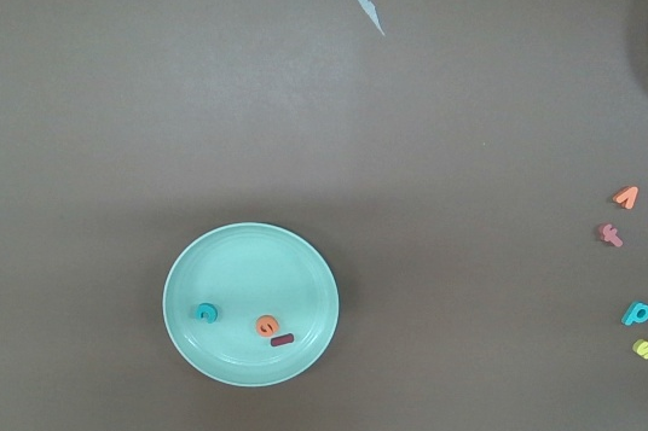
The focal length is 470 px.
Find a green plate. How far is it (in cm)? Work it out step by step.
Position in the image: (254, 271)
Endpoints: (163, 304), (337, 304)
Apparent span = 337 − 163 = 174 px
Physical span ≈ 19.5 cm
Distance from the camera = focal length × physical span / apparent span = 470 × 19.5 / 174 = 52.7 cm
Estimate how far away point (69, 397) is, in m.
0.575
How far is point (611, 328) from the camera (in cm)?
57.6
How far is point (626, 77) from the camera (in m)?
0.496
